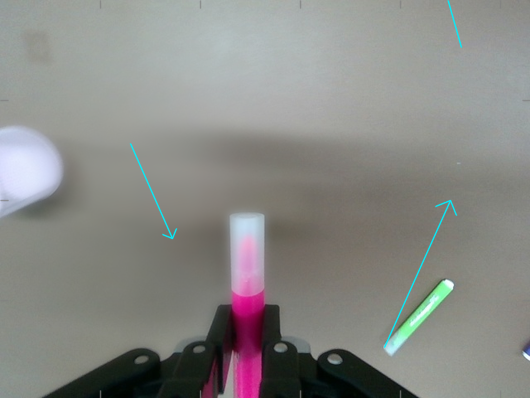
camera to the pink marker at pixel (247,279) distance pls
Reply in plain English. The range from the camera to the pink marker at pixel (247,279) is 14.3 cm.
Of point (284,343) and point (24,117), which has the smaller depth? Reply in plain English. Of point (24,117) and point (284,343), the one nearer the lens is point (284,343).
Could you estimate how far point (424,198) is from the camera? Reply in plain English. Along the camera's viewing axis, point (424,198) is 38.1 cm out.
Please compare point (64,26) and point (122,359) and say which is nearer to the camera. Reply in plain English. Comparing point (64,26) with point (122,359), the nearer to the camera is point (122,359).
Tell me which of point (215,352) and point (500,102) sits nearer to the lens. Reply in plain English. Of point (215,352) and point (500,102), nearest the camera position is point (215,352).
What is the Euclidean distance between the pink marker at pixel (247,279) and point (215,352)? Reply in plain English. The 3D distance between the pink marker at pixel (247,279) and point (215,352) comes to 3.4 cm.
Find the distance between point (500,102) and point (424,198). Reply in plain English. Point (424,198) lies at a distance from point (500,102) of about 12.8 cm.
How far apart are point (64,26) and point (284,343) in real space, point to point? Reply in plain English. From point (64,26) to point (284,343) it is 36.1 cm.
